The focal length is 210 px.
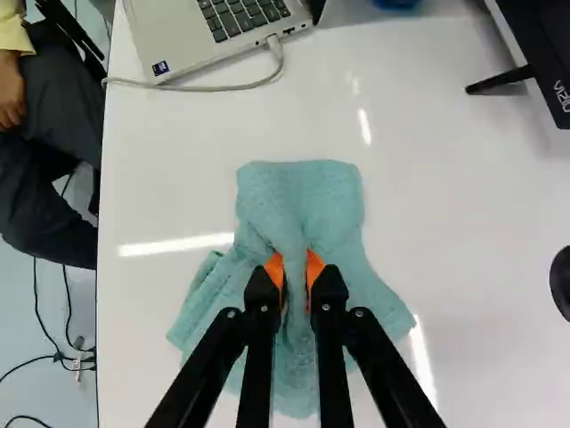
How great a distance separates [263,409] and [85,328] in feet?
4.447

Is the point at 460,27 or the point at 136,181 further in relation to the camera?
the point at 460,27

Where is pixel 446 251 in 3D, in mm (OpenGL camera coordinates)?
(154, -29, -211)

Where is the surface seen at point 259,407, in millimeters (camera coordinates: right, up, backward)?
(-13, -71, -81)

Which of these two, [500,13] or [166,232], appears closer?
[166,232]

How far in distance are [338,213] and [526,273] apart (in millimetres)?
197

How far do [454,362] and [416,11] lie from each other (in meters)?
0.427

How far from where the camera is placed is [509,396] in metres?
0.179

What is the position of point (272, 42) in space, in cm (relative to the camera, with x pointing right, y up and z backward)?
(-2.6, 22.6, -26.4)

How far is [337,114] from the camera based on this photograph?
24.9 cm

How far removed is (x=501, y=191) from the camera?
22.4 cm

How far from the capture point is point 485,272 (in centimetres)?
20.5

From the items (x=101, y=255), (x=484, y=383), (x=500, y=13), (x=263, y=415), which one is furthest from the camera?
(x=500, y=13)

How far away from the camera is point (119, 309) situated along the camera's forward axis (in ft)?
0.673

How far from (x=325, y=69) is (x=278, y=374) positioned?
0.325 m

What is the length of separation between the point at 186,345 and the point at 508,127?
0.413 metres

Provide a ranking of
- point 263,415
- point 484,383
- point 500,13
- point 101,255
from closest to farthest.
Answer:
point 263,415, point 484,383, point 101,255, point 500,13

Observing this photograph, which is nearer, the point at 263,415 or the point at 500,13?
the point at 263,415

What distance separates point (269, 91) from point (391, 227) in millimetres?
214

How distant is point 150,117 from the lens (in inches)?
10.01

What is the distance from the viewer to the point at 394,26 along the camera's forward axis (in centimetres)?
27.6

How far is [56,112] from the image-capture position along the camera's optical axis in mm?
499

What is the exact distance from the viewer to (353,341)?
4.62 inches
